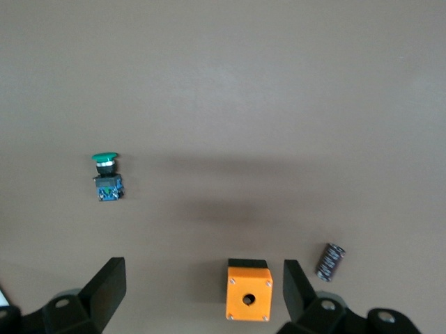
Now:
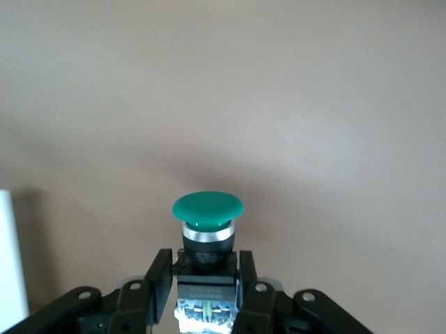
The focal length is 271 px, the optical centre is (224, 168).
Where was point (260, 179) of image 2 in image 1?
[69, 106]
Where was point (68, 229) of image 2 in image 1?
out of view
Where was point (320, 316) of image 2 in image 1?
on the gripper
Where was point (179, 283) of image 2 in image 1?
moved
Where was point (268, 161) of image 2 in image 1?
[69, 91]
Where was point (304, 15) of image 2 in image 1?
out of view
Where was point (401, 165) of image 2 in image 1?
[158, 65]
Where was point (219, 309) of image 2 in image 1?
moved
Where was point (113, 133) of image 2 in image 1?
out of view
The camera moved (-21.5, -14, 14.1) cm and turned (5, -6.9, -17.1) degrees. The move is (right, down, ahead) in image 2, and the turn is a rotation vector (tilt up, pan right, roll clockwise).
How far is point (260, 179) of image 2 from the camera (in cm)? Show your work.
Same point in image 1: (69, 106)
Lens distortion: small
With the camera's turn undone = (69, 106) rotated by (-5, 6.9, 17.1) degrees = (131, 98)
Shift in x = 131 - 260 = -129 px
Pixels from centre = 131 - 224 = -93 px
Depth = (focal length × move right - pixels from centre × move ahead) / shift = (271 × (-21.5) - (-93) × 14.1) / (-129) = (-5826.5 - (-1311.3)) / (-129) = -4515.2 / (-129) = 35.0 cm
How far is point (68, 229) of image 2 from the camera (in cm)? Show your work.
Same point in image 1: out of view, so can't triangulate
Estimated depth ≈ 39.1 cm
